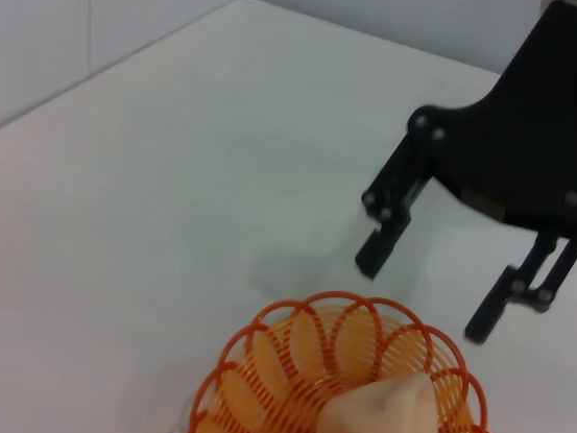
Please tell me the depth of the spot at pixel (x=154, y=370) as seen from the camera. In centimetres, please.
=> around 34.8 centimetres
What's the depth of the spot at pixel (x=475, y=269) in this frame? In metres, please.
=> around 0.482 metres
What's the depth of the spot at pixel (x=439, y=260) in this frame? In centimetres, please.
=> around 48.2 centimetres
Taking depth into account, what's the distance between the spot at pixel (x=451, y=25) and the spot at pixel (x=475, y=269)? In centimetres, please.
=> around 47.4 centimetres
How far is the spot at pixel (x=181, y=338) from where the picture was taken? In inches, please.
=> around 14.6 inches
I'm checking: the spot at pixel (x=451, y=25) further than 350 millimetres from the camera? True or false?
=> true
